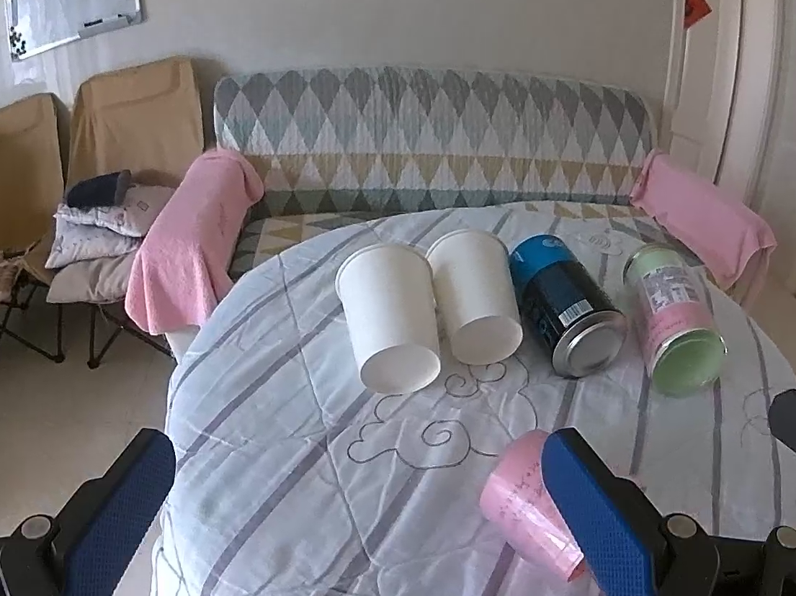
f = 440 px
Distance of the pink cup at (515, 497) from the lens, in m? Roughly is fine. 0.18
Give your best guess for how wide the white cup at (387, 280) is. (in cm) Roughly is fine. 6
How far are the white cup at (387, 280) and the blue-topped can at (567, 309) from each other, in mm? 126
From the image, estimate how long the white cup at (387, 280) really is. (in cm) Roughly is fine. 10
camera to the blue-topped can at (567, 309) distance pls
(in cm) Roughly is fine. 28
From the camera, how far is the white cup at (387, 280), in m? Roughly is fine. 0.29
